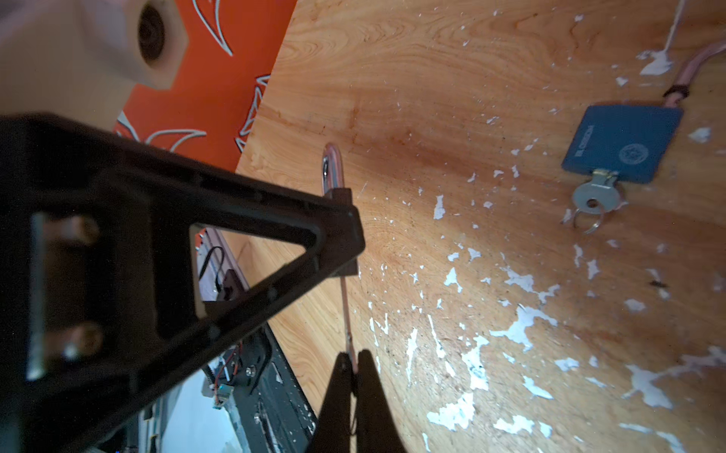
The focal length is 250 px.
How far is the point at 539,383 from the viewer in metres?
0.148

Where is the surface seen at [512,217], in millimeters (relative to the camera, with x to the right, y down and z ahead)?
(109, -1, 175)

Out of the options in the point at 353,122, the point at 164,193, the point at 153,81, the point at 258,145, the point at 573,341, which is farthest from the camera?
the point at 258,145

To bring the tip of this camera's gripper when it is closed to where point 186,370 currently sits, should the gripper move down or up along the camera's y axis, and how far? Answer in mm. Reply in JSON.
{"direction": "up", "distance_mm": 19}

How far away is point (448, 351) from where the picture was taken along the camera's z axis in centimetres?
18.6

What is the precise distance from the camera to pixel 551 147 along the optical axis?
168mm

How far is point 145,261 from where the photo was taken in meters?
0.065

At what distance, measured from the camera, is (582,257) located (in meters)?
0.146

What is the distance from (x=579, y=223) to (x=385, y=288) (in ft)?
0.480

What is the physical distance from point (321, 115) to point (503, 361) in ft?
1.104

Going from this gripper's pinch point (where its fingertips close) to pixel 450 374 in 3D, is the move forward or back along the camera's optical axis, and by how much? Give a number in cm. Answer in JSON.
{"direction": "forward", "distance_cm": 8.7}

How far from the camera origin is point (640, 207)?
0.135 metres

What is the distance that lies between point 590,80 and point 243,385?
0.470 meters

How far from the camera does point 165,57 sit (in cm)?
10.5

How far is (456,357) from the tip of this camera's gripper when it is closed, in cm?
12.1

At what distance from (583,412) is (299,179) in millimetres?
346

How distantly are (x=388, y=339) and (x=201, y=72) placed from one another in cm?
58.3

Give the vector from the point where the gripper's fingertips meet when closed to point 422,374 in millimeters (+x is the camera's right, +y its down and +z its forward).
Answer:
(53, 62, 101)

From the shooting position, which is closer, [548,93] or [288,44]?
[548,93]

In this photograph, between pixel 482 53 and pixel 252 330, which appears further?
pixel 482 53

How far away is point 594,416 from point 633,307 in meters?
0.057

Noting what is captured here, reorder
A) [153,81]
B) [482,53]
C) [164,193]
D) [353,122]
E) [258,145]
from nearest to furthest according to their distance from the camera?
[164,193] < [153,81] < [482,53] < [353,122] < [258,145]

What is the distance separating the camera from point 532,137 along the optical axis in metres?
0.176

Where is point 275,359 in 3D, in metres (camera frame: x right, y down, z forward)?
(-0.102, 0.171, 0.330)

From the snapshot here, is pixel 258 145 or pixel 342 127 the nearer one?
pixel 342 127

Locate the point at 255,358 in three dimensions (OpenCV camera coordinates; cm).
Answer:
(-13.6, 17.7, 34.6)

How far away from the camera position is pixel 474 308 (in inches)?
7.07
